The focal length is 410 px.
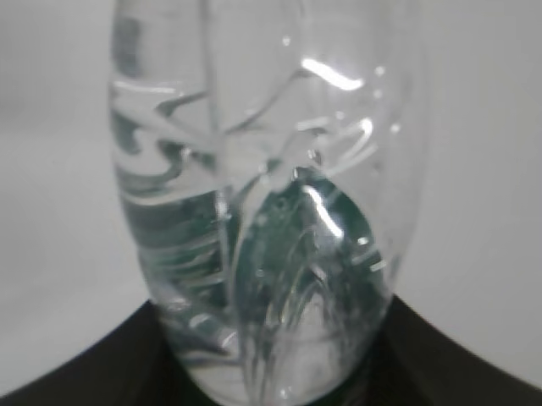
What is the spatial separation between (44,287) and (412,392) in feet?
0.770

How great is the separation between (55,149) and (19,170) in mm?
26

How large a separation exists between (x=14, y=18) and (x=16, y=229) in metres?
0.109

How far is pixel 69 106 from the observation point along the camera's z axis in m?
0.252

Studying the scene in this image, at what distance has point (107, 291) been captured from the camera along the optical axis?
291 mm

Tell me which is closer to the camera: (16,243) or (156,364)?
(156,364)

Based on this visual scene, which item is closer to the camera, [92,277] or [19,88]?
[19,88]

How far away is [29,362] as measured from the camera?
0.758ft

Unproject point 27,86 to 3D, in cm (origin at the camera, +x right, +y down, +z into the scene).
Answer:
(-13.1, -5.4, 22.3)

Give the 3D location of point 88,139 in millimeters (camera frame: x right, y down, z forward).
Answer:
(-118, -31, 268)

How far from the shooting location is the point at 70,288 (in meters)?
0.259

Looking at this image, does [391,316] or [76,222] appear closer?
[391,316]

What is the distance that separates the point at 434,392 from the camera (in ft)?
0.198

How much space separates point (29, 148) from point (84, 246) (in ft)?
0.240

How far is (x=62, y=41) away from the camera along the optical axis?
0.245 metres

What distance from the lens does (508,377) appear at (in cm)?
6.5

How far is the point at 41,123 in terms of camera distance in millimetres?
232

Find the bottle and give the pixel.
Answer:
[263,211]
